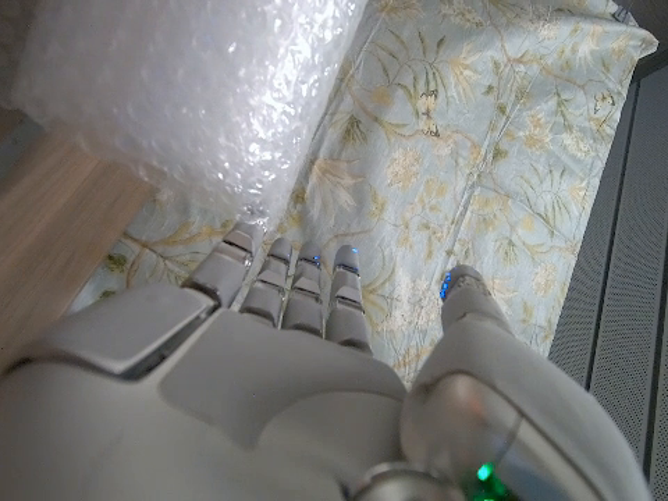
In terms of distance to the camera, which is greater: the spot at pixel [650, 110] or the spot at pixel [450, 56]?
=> the spot at pixel [650, 110]
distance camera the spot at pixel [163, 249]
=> 0.461 m
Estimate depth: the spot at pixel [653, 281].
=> 1.214 m
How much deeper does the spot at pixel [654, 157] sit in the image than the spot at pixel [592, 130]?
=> 0.642 m
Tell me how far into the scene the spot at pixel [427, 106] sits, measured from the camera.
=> 0.617 m
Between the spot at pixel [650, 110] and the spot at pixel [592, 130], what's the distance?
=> 1.275 m
